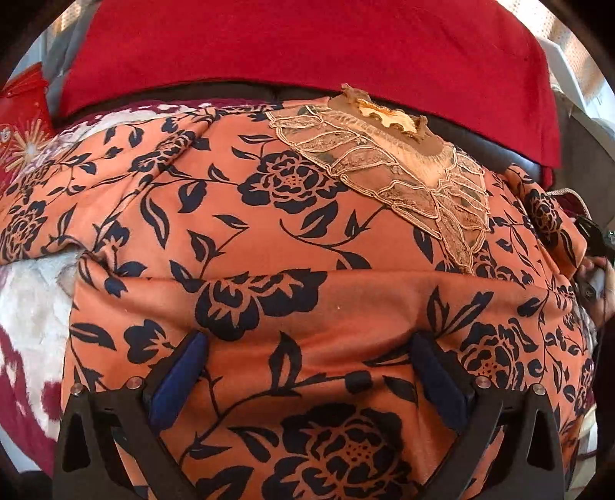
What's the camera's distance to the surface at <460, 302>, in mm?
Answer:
About 102 mm.
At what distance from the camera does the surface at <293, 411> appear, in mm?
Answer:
About 82 mm.
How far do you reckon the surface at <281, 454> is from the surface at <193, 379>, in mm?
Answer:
About 47 mm.
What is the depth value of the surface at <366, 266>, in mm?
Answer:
About 125 mm.
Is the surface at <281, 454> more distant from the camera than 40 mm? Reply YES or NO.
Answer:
YES.
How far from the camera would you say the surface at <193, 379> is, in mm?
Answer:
About 78 mm.
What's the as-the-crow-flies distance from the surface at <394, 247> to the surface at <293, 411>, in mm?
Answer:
About 106 mm.
